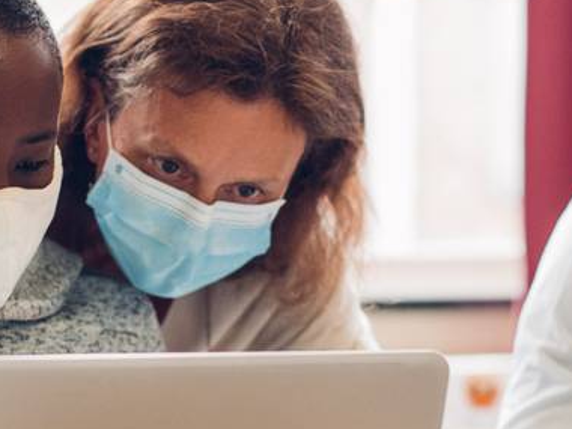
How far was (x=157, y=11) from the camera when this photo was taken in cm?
147

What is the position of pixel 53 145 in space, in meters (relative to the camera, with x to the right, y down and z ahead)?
(-0.19, -0.06, 1.27)

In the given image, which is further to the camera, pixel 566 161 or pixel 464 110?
pixel 464 110

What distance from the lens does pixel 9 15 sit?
47.6 inches

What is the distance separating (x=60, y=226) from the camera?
1.52 metres

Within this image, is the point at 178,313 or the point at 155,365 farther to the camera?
the point at 178,313

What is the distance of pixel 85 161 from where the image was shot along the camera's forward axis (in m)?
1.51

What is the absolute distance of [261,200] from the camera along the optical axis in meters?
1.47

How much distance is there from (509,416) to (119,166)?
49cm

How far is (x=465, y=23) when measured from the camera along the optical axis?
3.87 m

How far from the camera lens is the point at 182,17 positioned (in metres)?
1.45

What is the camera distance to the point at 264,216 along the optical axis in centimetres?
147

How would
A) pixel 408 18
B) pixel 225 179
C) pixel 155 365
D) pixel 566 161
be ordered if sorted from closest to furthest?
1. pixel 155 365
2. pixel 225 179
3. pixel 566 161
4. pixel 408 18

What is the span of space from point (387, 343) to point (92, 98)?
1.34m

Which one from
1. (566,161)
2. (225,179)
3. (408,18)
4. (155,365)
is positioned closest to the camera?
(155,365)

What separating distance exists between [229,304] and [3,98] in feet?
1.63

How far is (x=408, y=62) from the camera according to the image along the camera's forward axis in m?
3.66

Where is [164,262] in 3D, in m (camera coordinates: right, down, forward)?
(-0.12, 0.05, 1.47)

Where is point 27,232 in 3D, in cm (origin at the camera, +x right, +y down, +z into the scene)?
(-21, 1, 127)

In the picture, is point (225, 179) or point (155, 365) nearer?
point (155, 365)

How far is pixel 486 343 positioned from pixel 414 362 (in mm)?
1909

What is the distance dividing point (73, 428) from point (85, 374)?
0.10 ft

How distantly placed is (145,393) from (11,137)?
0.40 metres
